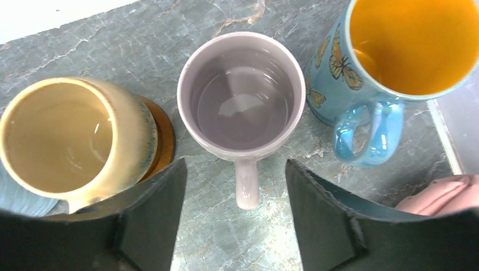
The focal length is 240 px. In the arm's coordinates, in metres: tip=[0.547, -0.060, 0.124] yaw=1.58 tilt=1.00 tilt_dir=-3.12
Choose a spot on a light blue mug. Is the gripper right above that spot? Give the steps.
Light blue mug: pixel (349, 101)
Spot straight below the gripper: (236, 163)
Gap right in the image ≈ 0.086 m
Gap up in the image ≈ 0.047 m
Image right, in the arm's axes = (cos(yaw), sin(yaw)) = (cos(1.58), sin(1.58)) = (-0.009, 1.000)
Image up, in the arm's axes = (-sin(yaw), cos(yaw)) = (-1.000, -0.009)
Move = gap right * image right + gap up * image up = 0.086 * (-0.009, 1.000) + 0.047 * (-1.000, -0.009) = (-0.048, 0.086) m
New position = tip + move = (0.547, -0.060) + (-0.048, 0.086) = (0.499, 0.026) m
Distance to move = sqrt((-0.048)^2 + 0.086^2) = 0.098 m
Lined up (within 0.02 m)? 0.098 >= 0.02, so no
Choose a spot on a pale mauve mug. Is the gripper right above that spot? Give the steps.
Pale mauve mug: pixel (242, 97)
Spot straight below the gripper: (236, 163)
Gap right in the image ≈ 0.004 m
Gap up in the image ≈ 0.068 m
Image right, in the arm's axes = (cos(yaw), sin(yaw)) = (cos(1.58), sin(1.58)) = (-0.009, 1.000)
Image up, in the arm's axes = (-sin(yaw), cos(yaw)) = (-1.000, -0.009)
Move = gap right * image right + gap up * image up = 0.004 * (-0.009, 1.000) + 0.068 * (-1.000, -0.009) = (-0.068, 0.003) m
New position = tip + move = (0.547, -0.060) + (-0.068, 0.003) = (0.479, -0.057) m
Distance to move = sqrt((-0.068)^2 + 0.003^2) = 0.068 m
Lined up (within 0.02 m)? 0.068 >= 0.02, so no
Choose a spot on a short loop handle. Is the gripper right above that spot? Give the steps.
Short loop handle: pixel (384, 110)
Spot straight below the gripper: (236, 163)
Gap right in the image ≈ 0.095 m
Gap up in the image ≈ 0.034 m
Image right, in the arm's axes = (cos(yaw), sin(yaw)) = (cos(1.58), sin(1.58)) = (-0.009, 1.000)
Image up, in the arm's axes = (-sin(yaw), cos(yaw)) = (-1.000, -0.009)
Move = gap right * image right + gap up * image up = 0.095 * (-0.009, 1.000) + 0.034 * (-1.000, -0.009) = (-0.035, 0.095) m
New position = tip + move = (0.547, -0.060) + (-0.035, 0.095) = (0.512, 0.035) m
Distance to move = sqrt((-0.035)^2 + 0.095^2) = 0.101 m
Lined up (within 0.02 m)? 0.101 >= 0.02, so no
